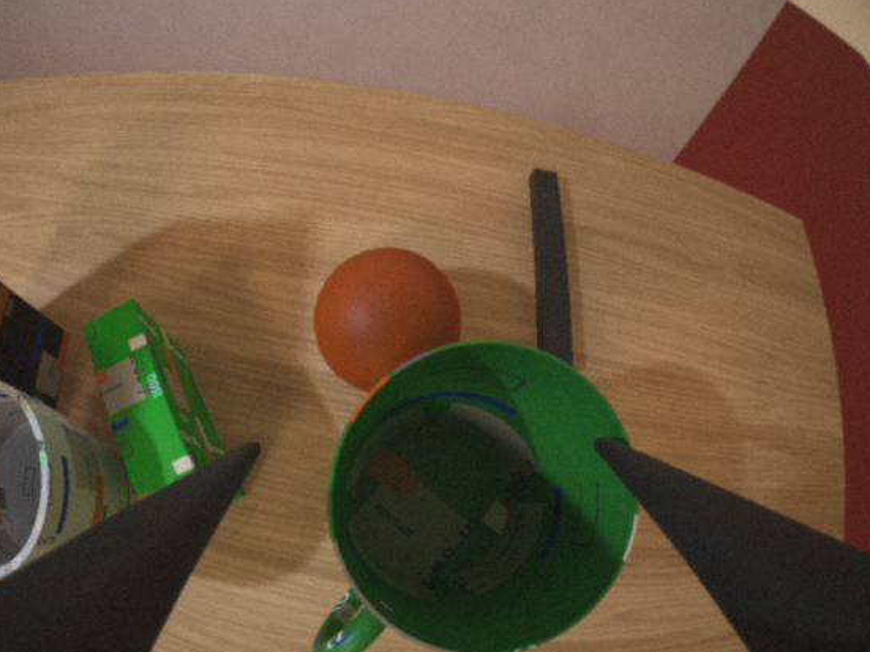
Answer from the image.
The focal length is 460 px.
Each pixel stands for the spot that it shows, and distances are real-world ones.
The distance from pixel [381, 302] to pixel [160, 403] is 10.4 cm.
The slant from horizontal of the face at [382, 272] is 16 degrees.
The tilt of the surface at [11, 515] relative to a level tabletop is 82 degrees.
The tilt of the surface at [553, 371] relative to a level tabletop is 90 degrees.
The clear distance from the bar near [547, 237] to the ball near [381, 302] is 5.9 cm.
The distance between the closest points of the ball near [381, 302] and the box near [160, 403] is 7.1 cm.
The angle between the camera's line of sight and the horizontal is 66 degrees.
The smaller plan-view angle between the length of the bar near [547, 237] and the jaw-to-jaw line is 84 degrees.
